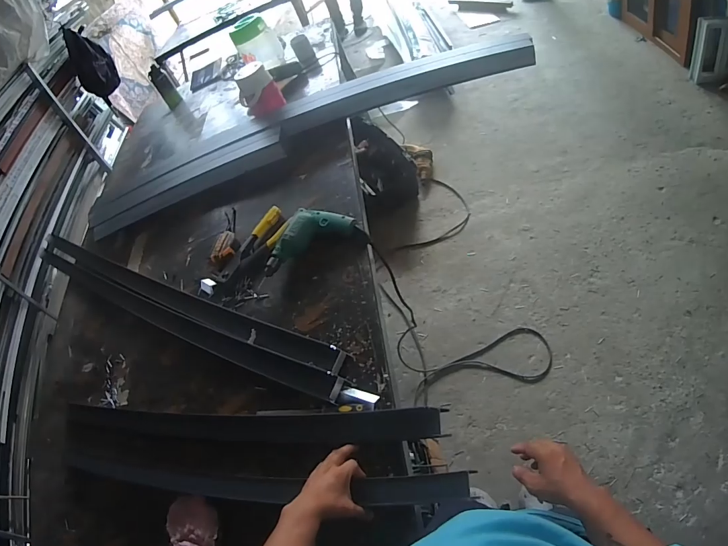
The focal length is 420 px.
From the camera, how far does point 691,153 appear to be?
1549 mm

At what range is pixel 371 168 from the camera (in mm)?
2094

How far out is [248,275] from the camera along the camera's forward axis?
96.8 cm

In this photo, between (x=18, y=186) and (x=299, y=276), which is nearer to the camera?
(x=299, y=276)

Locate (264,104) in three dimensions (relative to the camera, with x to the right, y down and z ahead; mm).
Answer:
(-344, -565, 1301)

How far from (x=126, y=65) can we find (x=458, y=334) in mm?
4444

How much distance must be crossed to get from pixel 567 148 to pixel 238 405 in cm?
186.2

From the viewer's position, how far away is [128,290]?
110.5cm

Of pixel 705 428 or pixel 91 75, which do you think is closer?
pixel 705 428

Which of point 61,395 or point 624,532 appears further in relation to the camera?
point 61,395

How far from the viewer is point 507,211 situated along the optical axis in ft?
5.743

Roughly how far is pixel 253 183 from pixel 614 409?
4.607ft

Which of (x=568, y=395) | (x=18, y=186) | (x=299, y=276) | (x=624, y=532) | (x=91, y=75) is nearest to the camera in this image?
(x=624, y=532)

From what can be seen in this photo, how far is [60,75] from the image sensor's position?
5.954 ft

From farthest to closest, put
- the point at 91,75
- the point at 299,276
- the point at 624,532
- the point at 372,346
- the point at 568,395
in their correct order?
1. the point at 91,75
2. the point at 568,395
3. the point at 299,276
4. the point at 372,346
5. the point at 624,532

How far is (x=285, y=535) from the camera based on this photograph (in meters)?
0.463

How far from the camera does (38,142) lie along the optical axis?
62.93 inches

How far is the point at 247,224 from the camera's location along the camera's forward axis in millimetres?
1092

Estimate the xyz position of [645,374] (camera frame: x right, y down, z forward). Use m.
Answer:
(0.993, 0.377, 1.197)

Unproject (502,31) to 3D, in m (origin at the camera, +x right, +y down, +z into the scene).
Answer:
(1.019, -1.804, 2.596)

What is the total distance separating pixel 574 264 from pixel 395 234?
78.5 cm

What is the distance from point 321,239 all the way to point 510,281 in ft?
3.054

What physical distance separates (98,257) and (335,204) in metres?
0.963
